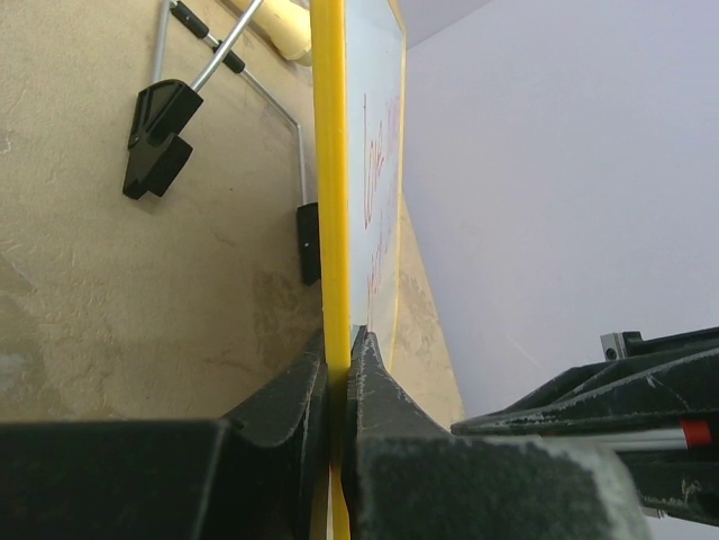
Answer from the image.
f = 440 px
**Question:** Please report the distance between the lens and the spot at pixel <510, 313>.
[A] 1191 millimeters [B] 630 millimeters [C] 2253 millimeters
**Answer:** [B]

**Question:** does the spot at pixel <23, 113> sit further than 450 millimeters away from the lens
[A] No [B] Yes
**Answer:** [A]

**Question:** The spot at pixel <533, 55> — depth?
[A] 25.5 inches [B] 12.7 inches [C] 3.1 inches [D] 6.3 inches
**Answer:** [A]

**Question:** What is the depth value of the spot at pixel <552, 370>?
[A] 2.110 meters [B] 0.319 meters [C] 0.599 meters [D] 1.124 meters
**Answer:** [C]

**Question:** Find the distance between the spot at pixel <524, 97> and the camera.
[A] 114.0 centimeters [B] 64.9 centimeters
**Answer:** [B]

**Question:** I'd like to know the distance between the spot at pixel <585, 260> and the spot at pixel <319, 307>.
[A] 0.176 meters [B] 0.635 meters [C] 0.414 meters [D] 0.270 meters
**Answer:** [C]

